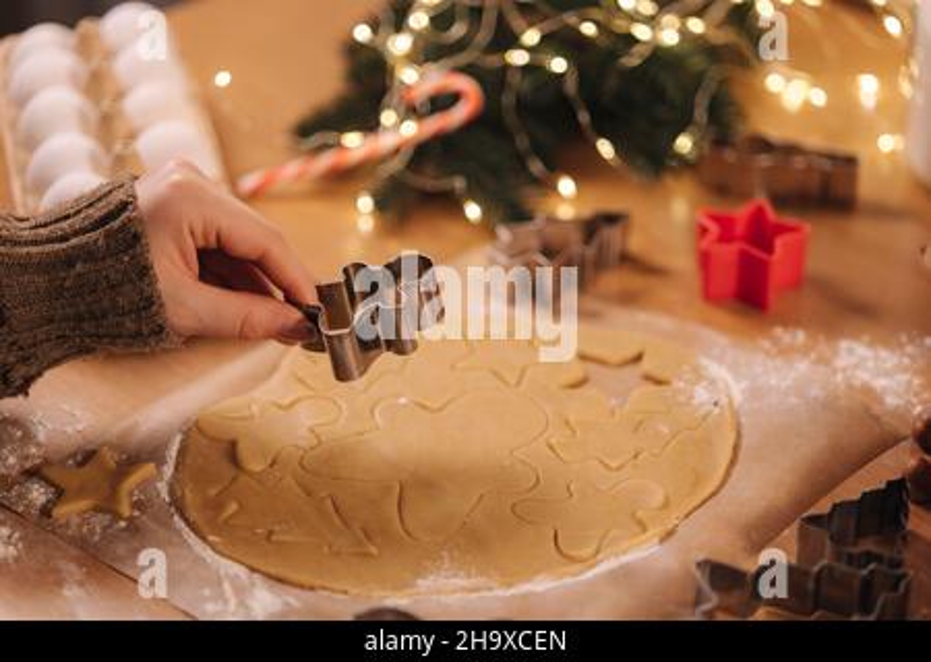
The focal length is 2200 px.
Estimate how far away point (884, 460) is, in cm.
112.6
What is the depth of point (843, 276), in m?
1.279
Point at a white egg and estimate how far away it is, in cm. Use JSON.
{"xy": [176, 147], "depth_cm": 129.7}
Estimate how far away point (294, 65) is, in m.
1.509
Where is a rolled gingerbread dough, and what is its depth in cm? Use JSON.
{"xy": [454, 466], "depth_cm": 112.8}
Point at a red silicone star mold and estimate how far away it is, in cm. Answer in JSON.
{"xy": [749, 253], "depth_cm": 125.6}
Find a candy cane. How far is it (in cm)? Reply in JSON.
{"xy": [377, 139], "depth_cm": 137.7}
